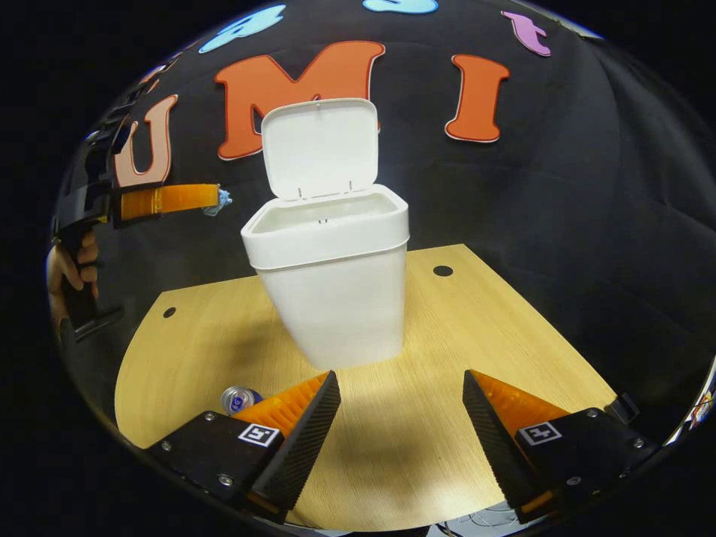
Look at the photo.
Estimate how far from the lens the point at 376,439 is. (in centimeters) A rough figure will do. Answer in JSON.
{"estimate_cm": 26}
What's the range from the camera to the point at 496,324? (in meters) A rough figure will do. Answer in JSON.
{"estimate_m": 0.42}
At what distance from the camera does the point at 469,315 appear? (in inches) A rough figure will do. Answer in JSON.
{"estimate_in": 18}
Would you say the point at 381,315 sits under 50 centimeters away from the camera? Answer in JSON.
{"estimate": true}
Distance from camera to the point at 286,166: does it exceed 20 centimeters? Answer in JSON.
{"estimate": true}
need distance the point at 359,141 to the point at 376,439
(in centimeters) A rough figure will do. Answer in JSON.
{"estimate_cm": 53}
